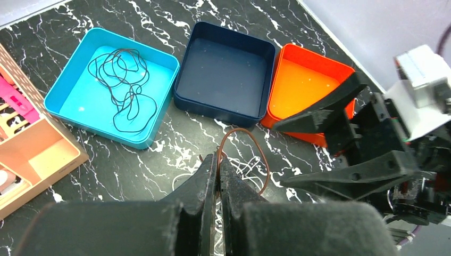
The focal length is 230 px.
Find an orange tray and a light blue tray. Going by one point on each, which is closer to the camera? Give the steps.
Orange tray: pixel (309, 76), depth ≈ 55.9 cm
Light blue tray: pixel (77, 101), depth ≈ 44.1 cm
Depths: 44.1 < 55.9
Closer: light blue tray
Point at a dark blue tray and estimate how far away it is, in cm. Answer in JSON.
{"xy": [224, 78], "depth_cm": 51.5}
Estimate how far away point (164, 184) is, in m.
0.43
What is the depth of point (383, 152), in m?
0.23
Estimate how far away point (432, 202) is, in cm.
36.6
